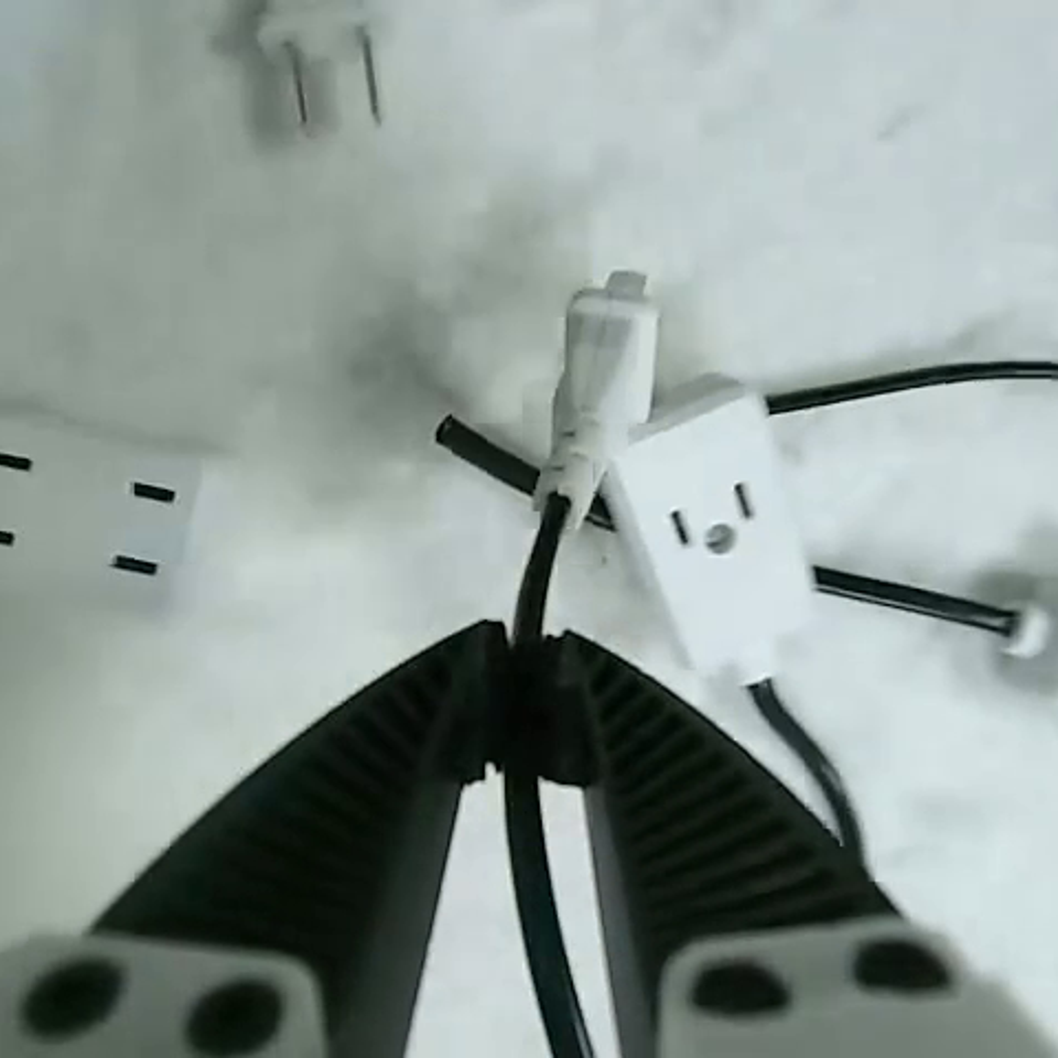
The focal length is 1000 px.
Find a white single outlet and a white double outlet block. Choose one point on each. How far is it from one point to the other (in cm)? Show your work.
White single outlet: at (717, 527), depth ≈ 18.3 cm
White double outlet block: at (40, 503), depth ≈ 16.6 cm
Offset in the image plane ≈ 11.5 cm
Depth offset = 18.3 − 16.6 = 1.7 cm
Distance = √(offset in the image plane² + depth offset²) = √(11.5² + 1.7²) = 11.6 cm
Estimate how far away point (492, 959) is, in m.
0.195
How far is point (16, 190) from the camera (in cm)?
17.4
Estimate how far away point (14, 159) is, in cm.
17.4
